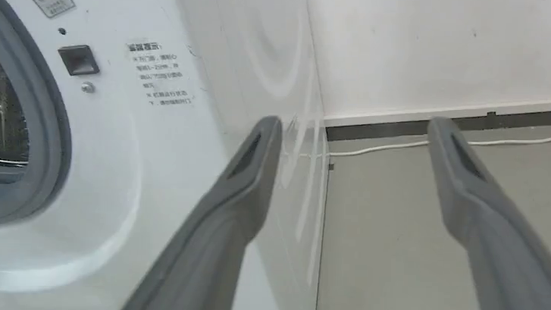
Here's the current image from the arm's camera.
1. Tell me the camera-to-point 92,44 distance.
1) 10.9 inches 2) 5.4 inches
1
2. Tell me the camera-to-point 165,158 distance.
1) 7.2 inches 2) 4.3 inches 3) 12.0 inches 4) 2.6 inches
3
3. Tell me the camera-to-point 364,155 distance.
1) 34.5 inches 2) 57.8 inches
1
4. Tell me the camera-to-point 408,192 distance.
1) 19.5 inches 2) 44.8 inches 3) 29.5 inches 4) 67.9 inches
3
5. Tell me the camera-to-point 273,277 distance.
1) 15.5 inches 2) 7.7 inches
1
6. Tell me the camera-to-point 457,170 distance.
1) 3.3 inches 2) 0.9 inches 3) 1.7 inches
1
